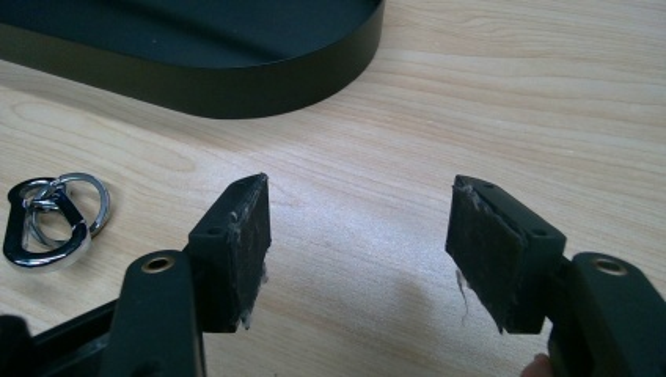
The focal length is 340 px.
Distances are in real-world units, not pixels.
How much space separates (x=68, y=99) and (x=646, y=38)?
1.053ft

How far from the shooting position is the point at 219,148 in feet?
0.505

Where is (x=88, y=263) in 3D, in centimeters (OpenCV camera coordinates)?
(-9.0, 2.7, 12.5)

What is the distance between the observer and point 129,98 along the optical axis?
0.557ft

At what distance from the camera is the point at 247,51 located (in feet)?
0.620

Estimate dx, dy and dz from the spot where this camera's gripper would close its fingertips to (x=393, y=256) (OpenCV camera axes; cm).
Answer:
(1.4, 1.7, 1.4)

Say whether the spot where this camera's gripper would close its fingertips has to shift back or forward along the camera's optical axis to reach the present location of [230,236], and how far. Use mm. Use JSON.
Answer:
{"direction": "back", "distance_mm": 42}

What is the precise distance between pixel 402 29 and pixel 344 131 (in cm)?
8.8

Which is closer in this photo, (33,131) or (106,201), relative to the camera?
(106,201)

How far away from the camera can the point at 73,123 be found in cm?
16.1

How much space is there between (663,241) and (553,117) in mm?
68

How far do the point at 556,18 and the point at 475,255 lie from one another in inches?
7.99

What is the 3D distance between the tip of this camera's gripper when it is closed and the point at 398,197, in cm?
3.4

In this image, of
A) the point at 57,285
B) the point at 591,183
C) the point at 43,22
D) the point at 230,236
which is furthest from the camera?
the point at 43,22

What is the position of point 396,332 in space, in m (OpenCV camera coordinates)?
(0.022, 0.047, 0.113)

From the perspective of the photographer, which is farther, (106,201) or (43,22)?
(43,22)

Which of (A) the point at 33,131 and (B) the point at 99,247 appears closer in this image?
(B) the point at 99,247

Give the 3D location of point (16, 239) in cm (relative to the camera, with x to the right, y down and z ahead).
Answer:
(-10.7, 1.7, 11.5)

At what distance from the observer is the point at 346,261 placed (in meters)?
0.125

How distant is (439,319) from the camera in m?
0.115

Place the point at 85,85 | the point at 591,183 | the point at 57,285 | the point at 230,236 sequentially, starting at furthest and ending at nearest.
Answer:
1. the point at 85,85
2. the point at 591,183
3. the point at 57,285
4. the point at 230,236

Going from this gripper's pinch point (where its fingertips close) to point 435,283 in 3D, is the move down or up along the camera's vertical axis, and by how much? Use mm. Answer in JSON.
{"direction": "down", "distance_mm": 25}

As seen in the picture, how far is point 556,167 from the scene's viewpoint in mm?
149

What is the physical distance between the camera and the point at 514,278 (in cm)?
7.1

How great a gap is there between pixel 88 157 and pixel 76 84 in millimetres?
53

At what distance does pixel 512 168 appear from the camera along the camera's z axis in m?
0.148

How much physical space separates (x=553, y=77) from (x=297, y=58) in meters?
0.138
